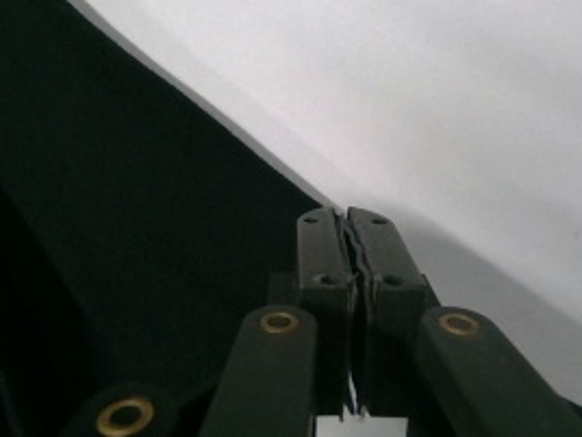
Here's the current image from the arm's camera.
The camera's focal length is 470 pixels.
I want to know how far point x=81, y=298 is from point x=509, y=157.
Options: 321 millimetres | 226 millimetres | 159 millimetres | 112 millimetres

112 millimetres

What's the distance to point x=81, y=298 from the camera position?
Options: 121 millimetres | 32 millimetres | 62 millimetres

121 millimetres

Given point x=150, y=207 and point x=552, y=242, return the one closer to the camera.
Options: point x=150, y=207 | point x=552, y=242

point x=552, y=242

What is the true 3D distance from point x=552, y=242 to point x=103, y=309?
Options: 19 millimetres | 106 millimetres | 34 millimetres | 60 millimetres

106 millimetres

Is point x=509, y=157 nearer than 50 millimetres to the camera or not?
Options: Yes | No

No

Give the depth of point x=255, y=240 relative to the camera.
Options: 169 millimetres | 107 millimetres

107 millimetres

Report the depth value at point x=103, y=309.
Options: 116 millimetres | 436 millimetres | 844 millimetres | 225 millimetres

116 millimetres

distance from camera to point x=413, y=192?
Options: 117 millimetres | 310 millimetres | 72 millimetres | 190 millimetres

117 millimetres

